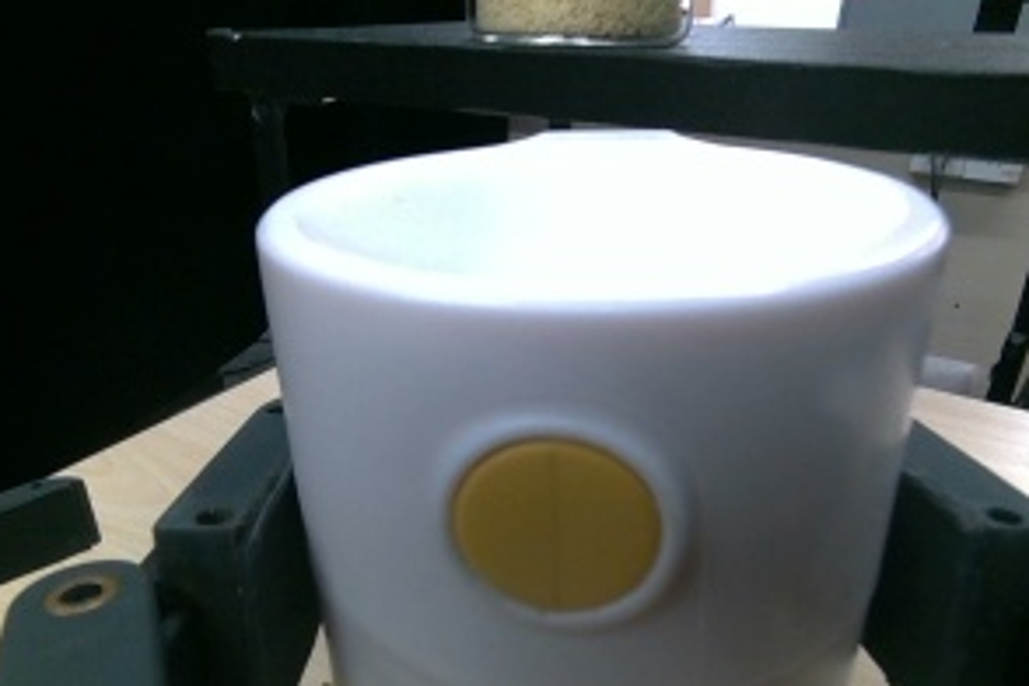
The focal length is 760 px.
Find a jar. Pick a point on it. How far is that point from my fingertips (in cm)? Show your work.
Where the fingertips would meet: pixel (565, 433), depth ≈ 11.2 cm
Jar: pixel (537, 8), depth ≈ 17.9 cm
Forward = object depth − fingertip depth = 17.9 − 11.2 = 6.7 cm
Right of the fingertips ≈ -0.1 cm
Down from the fingertips ≈ -9.6 cm
Straight-line distance = √(forward² + right² + down²) = √(6.7² + (-0.1)² + (-9.6)²) = 11.7 cm
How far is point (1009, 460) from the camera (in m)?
0.42
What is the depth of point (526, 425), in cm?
4.3
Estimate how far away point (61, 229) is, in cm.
109.9
